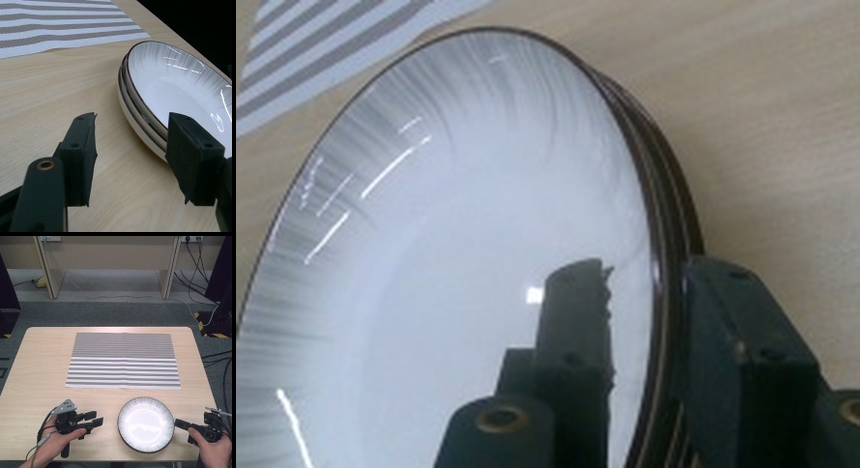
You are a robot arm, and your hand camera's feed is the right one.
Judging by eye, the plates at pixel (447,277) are 23.0 cm from the camera.
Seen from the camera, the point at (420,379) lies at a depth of 22.7 cm.
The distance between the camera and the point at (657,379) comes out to 11.3 cm.
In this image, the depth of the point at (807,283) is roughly 15.6 cm.
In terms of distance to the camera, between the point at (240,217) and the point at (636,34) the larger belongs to the point at (240,217).
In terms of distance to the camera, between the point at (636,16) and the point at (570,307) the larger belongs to the point at (636,16).
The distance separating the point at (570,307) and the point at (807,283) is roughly 9.0 cm.
